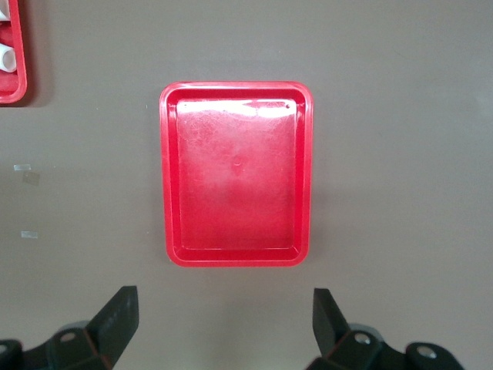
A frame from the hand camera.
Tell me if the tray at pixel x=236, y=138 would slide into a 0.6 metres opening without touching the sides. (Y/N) Y.
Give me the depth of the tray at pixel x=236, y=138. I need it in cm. Around 55.1 centimetres.
